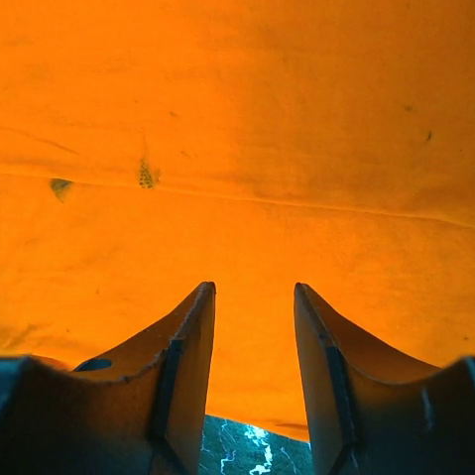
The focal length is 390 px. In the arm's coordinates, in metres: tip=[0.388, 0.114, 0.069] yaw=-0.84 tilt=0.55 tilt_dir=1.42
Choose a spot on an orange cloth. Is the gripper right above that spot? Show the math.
Orange cloth: at (369, 150)
Spot straight below the gripper: (293, 234)
Offset right in the image: about 0.032 m
Offset up in the image: about 0.045 m
Image right, in the arm's axes = (cos(yaw), sin(yaw)) = (cos(-0.84), sin(-0.84)) = (0.667, -0.745)
Image up, in the arm's axes = (-sin(yaw), cos(yaw)) = (0.745, 0.667)
Move = offset right * image right + offset up * image up = 0.032 * (0.667, -0.745) + 0.045 * (0.745, 0.667) = (0.055, 0.006) m
Goal = tip + move = (0.388, 0.114) + (0.055, 0.006) = (0.443, 0.120) m
Distance to move = sqrt(0.055^2 + 0.006^2) = 0.055 m
Lined up (within 0.02 m)? 0.055 >= 0.02, so no
